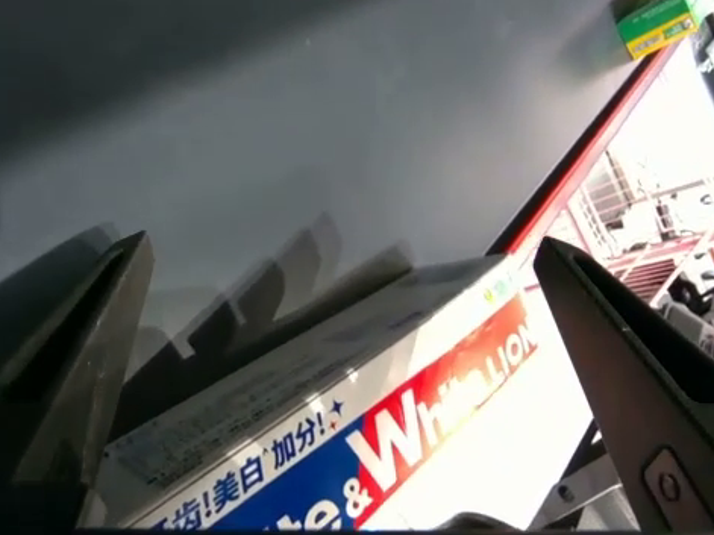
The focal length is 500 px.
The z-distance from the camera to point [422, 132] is 21.4 centimeters.
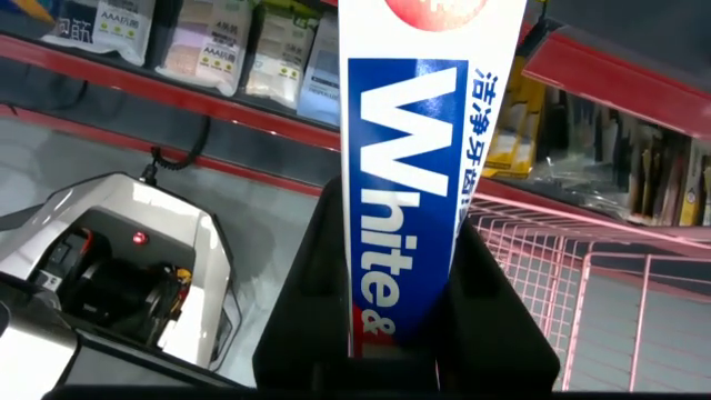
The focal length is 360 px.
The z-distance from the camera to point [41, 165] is 98.2 centimeters.
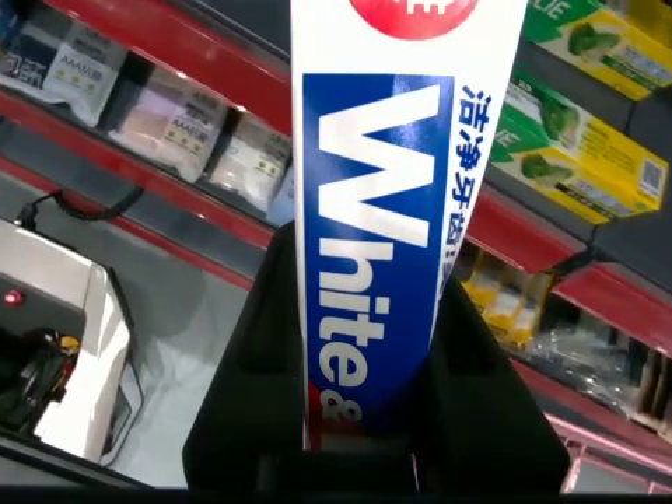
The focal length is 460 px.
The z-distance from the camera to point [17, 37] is 57.5 centimeters.
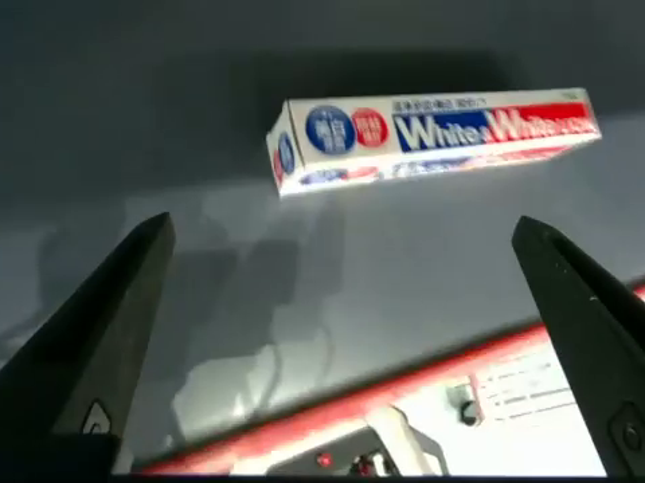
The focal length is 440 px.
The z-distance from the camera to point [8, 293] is 19.6 centimeters.
